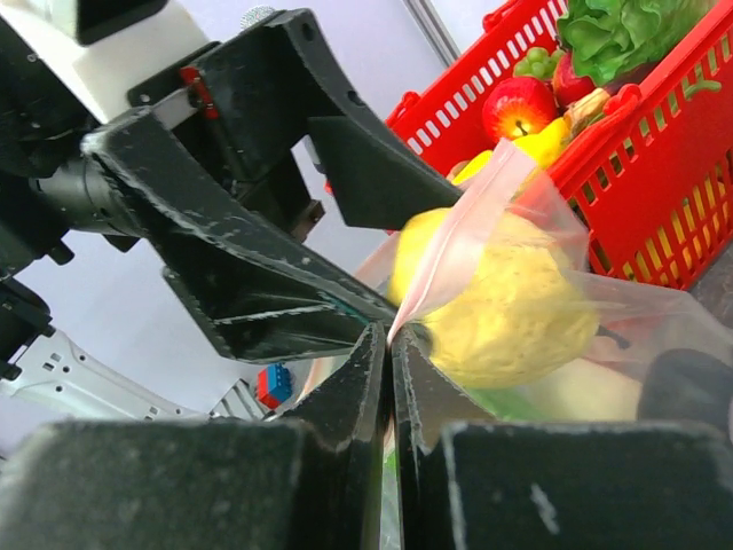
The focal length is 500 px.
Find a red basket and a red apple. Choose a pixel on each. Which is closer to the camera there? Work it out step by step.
Red basket: at (668, 174), depth ≈ 38.4 cm
Red apple: at (519, 114), depth ≈ 51.6 cm
Comparison: 38.4 < 51.6
Closer: red basket
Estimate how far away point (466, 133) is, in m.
0.61
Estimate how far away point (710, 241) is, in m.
0.46
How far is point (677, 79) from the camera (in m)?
0.34
